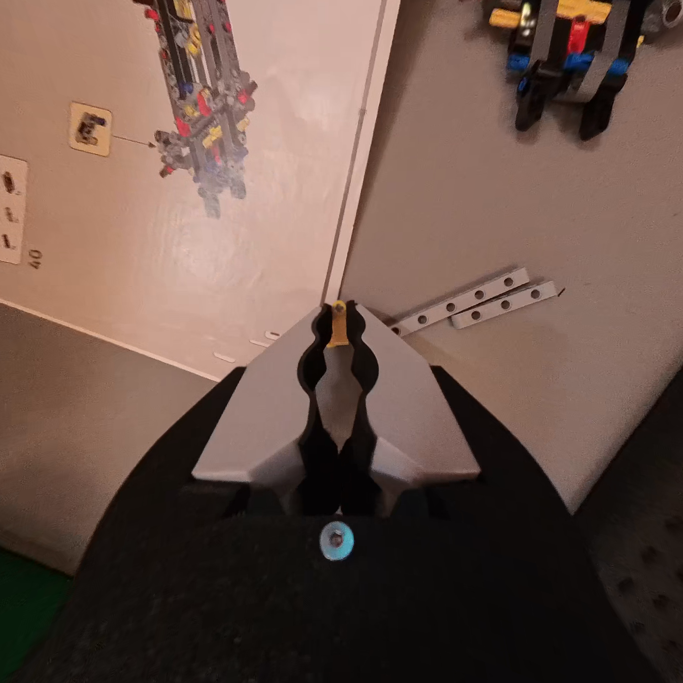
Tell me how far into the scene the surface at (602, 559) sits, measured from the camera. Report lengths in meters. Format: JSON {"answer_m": 0.159}
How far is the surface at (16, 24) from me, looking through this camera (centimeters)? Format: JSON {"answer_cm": 13.7}
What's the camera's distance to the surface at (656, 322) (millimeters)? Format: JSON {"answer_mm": 159}
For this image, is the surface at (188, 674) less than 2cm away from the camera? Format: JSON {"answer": false}
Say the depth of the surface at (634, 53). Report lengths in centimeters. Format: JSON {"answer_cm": 13.0}
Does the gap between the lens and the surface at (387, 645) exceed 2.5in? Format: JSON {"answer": false}
